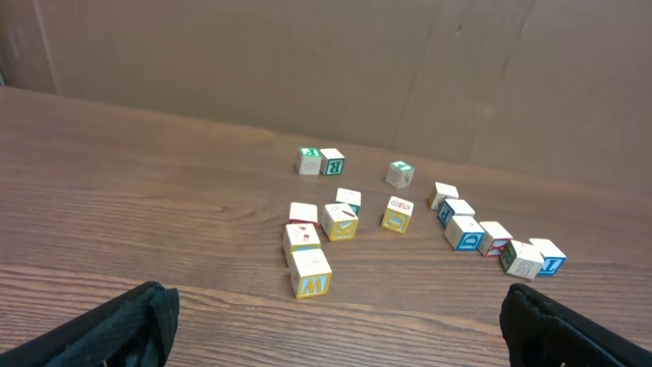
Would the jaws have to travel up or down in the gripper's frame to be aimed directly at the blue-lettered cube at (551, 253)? down
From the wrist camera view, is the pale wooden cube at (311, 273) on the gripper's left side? yep
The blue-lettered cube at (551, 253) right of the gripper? yep
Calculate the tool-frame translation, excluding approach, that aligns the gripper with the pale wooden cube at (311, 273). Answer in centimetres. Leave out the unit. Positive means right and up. [-1.4, -12.5]
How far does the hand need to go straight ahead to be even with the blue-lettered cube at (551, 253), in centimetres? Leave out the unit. 23.3
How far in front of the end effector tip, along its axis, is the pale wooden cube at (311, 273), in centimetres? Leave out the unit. 15.4
